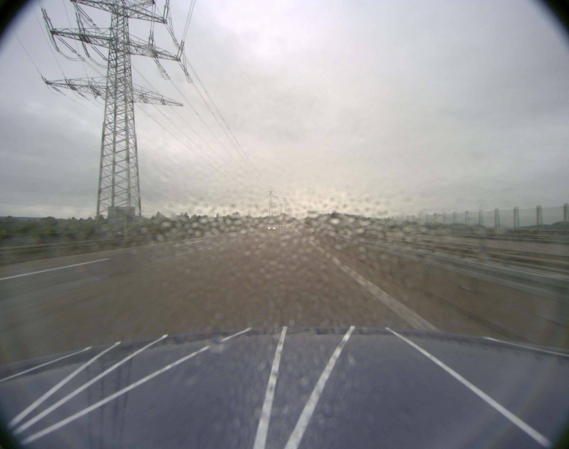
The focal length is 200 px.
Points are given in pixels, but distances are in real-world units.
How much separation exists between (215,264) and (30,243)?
12.5 m

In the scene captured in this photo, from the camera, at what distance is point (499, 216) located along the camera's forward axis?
78.5 ft

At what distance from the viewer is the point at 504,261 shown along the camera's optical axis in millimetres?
5321

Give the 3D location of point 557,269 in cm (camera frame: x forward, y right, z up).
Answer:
(439, 596, -93)

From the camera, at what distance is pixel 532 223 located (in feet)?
68.4

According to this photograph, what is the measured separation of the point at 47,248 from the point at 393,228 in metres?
51.4

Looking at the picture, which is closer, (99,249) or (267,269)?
(267,269)

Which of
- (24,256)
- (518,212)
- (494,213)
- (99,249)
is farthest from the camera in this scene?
(494,213)

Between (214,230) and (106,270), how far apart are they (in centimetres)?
3429

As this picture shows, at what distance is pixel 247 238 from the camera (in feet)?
81.0

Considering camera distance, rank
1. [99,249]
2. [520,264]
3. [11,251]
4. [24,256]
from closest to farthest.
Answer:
[520,264], [11,251], [24,256], [99,249]

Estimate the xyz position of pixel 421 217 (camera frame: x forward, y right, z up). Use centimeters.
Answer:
(3815, 2591, 180)

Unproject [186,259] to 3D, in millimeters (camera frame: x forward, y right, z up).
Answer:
(10297, -5120, -1703)

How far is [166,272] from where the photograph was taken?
25.0 ft

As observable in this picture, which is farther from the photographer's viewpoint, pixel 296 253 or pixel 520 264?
pixel 296 253

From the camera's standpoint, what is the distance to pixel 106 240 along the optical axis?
55.8 feet

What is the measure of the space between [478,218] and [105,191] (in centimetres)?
6913

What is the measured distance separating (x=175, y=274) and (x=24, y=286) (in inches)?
168

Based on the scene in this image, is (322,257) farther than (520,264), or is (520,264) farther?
(322,257)

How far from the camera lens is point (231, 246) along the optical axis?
15742 mm

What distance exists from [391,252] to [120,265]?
37.1 feet

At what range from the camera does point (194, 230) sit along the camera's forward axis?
32.9 meters

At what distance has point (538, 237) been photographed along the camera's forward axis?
19.1 metres
